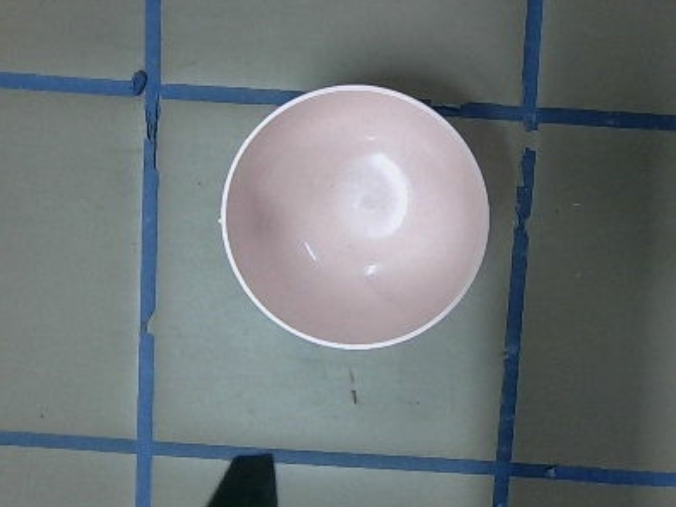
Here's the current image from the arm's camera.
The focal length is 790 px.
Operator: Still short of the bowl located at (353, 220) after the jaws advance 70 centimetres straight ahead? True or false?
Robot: false
